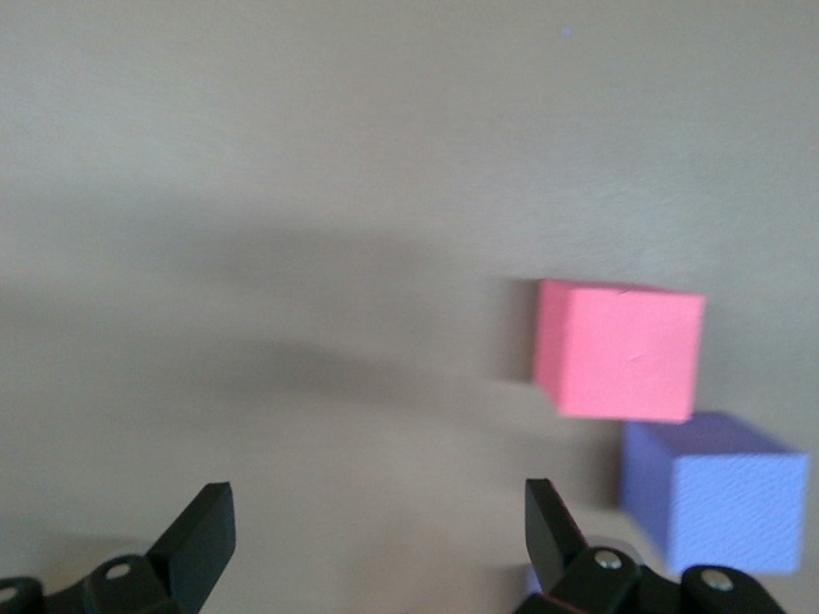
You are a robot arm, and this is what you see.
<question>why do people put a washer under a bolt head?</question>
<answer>It spreads the clamping load and protects the surface underneath.</answer>
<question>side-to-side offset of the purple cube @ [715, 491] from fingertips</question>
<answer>0.160 m to the right</answer>
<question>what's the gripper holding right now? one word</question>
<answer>Nothing</answer>
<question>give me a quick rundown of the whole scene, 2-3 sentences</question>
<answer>A pink block and a bluish-purple block sit close together on the right side of a plain grey surface. Two black gripper fingers come in from the bottom edge, spread apart, and a bit of something blue shows next to the right one. Soft shadows fall across the otherwise empty left side.</answer>
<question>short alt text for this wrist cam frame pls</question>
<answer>Open gripper near colored foam-like blocks</answer>
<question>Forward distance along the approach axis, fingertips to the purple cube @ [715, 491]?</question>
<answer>0.071 m</answer>
